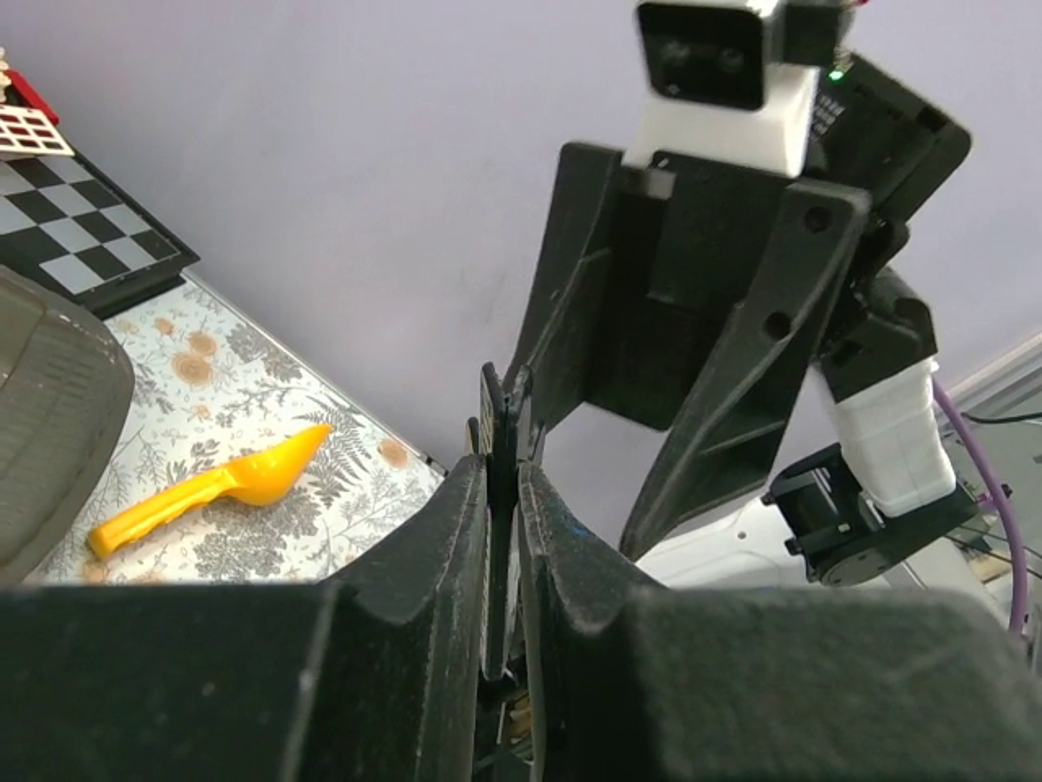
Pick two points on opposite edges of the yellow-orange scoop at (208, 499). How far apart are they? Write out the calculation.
Physical size ≈ 18.8 cm
Endpoints: (93, 549), (313, 455)
Apparent size = sqrt((313 - 93)^2 + (549 - 455)^2) = 239 px
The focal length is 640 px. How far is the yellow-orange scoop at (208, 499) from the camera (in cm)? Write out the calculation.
Distance = focal length * physical size / apparent size = 640 * 18.8 / 239 = 50.3 cm
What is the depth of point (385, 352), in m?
0.78
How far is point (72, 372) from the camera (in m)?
0.44
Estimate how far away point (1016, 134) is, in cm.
56.7
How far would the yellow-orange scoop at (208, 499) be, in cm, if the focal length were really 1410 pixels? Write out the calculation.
Distance = focal length * physical size / apparent size = 1410 * 18.8 / 239 = 110.9 cm
